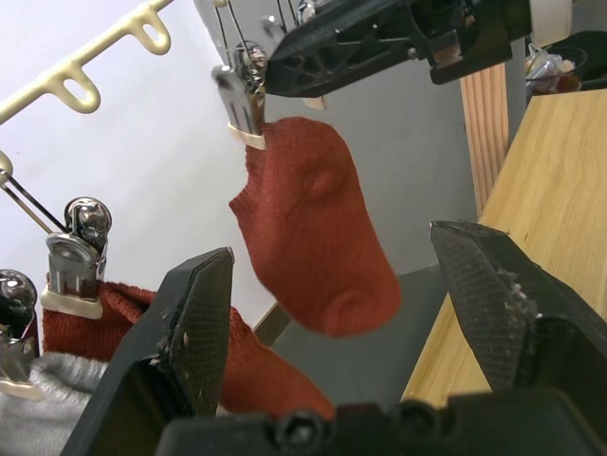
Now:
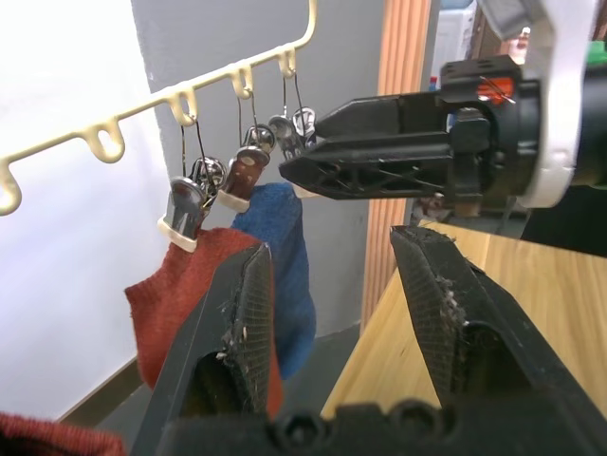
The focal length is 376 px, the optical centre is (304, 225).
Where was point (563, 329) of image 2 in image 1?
out of view
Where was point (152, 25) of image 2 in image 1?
out of view
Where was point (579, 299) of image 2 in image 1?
out of view
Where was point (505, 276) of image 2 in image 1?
out of view
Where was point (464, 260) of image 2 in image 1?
on the gripper
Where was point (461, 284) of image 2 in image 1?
on the gripper
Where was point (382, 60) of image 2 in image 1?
out of view
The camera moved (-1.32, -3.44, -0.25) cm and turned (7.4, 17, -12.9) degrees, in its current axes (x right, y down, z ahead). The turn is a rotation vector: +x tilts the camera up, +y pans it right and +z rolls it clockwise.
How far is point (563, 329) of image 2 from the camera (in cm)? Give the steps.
Same point in image 1: out of view, so can't triangulate
Estimated depth ~ 35.7 cm
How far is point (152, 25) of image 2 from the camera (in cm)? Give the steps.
Same point in image 1: out of view, so can't triangulate
Estimated depth ~ 74.2 cm
